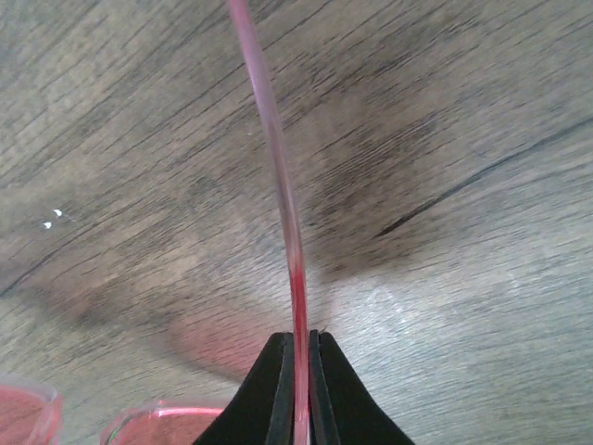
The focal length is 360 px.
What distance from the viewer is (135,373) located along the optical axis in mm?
149

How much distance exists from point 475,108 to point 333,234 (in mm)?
49

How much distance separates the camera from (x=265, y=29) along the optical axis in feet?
0.304

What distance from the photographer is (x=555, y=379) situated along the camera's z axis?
0.348 feet

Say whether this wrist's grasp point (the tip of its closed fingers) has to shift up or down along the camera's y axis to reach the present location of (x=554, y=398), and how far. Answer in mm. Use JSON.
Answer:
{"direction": "down", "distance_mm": 19}

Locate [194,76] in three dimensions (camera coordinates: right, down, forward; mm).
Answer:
(-28, -41, 101)

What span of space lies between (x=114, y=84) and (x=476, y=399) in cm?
14.9

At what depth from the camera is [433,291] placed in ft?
0.347

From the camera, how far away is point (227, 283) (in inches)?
4.82

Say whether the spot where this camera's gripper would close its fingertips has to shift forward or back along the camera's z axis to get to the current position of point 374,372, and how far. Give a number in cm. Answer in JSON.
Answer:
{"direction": "forward", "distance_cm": 2.5}

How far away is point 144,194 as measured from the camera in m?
0.118

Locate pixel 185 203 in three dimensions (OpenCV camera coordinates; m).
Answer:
(-0.035, -0.006, 0.116)

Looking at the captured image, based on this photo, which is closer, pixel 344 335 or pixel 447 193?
pixel 447 193

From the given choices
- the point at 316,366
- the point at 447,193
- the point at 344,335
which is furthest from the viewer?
the point at 344,335

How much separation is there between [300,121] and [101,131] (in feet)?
0.214

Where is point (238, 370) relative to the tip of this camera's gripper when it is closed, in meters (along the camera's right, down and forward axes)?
(-0.023, 0.021, 0.039)

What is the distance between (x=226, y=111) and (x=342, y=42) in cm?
3.6

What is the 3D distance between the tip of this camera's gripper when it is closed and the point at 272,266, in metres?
0.030

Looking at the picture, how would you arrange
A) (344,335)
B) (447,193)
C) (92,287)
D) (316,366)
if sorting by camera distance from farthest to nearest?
(92,287) > (344,335) > (447,193) > (316,366)

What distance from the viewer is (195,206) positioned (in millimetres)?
115

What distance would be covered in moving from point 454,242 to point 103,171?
0.366 feet

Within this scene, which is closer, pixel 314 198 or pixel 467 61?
pixel 467 61

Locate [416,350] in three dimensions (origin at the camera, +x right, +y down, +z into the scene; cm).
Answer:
(3.8, 4.1, 11.4)

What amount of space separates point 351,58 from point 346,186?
0.108 ft

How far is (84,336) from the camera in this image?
0.488ft

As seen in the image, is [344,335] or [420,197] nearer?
[420,197]

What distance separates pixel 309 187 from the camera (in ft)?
0.341
